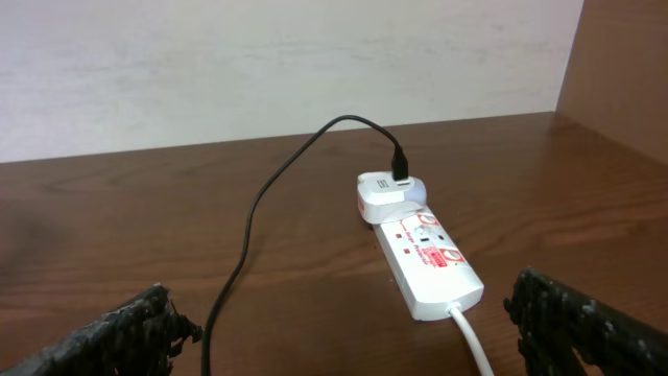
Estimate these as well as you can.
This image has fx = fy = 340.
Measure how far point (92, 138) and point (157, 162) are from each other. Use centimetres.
13.1 cm or so.
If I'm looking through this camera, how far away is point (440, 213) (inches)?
16.0 in, roughly.
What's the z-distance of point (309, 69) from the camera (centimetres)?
Somewhere near 56.9 cm.
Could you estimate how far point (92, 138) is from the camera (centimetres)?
About 57.0 cm.
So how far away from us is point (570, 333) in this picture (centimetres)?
It's roughly 7.1 cm from the lens.
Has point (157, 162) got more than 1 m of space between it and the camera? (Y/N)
N
